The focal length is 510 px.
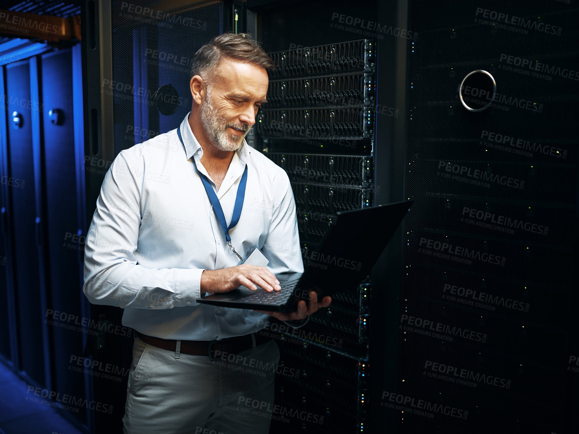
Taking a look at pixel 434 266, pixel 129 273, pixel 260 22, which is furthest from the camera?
pixel 260 22

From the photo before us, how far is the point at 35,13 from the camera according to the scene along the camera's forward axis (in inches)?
109

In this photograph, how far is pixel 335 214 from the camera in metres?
2.10

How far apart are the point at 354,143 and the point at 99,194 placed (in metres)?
1.00

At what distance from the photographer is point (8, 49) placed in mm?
3289

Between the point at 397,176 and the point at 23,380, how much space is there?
3.26 meters

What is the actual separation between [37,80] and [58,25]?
1.81 feet

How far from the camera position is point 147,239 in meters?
1.68

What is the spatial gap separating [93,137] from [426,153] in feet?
3.87

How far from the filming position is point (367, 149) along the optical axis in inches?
79.5

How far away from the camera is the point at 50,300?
321 centimetres

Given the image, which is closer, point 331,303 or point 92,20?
point 92,20

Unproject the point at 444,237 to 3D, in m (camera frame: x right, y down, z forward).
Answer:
(0.55, 0.07, 1.79)

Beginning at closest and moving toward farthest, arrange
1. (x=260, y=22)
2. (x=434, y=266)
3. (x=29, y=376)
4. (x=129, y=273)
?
(x=129, y=273), (x=434, y=266), (x=260, y=22), (x=29, y=376)

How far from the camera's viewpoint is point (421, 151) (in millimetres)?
1830

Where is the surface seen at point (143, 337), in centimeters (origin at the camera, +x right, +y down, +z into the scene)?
(-50, 42, 175)

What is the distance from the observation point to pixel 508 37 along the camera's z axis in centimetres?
160

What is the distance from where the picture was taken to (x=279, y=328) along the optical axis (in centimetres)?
232

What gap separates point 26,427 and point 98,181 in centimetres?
218

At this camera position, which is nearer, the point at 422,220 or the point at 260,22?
the point at 422,220

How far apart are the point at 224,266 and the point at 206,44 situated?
3.10 feet

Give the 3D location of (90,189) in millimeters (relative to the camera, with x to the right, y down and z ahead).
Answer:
(-693, -96, 1770)

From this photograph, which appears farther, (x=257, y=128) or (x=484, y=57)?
(x=257, y=128)
